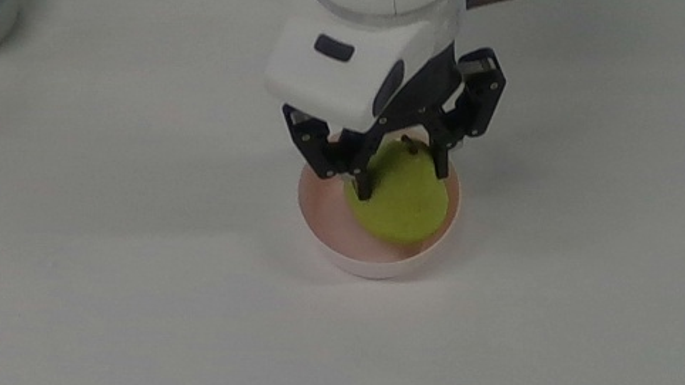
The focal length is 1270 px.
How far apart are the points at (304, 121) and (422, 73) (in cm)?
9.6
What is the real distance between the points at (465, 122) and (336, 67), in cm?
18.5
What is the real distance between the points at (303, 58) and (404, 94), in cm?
8.3
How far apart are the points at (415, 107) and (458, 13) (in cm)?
7.1
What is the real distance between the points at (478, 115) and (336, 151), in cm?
9.5
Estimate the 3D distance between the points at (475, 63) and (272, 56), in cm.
16.8
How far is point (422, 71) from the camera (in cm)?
71.9
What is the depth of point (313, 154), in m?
0.798
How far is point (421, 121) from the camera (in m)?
0.793
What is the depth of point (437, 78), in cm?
73.4
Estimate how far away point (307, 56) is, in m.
0.667
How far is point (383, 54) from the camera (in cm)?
66.1
